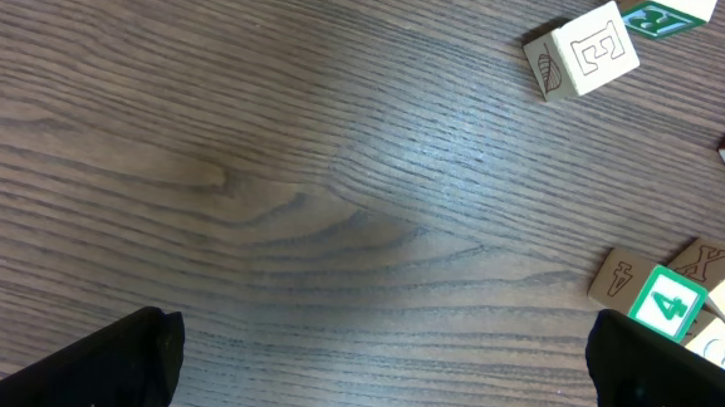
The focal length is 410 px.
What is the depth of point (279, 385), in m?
0.208
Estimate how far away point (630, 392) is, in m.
0.079
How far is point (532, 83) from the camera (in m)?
0.203
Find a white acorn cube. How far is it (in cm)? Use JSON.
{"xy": [582, 55], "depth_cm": 17.2}
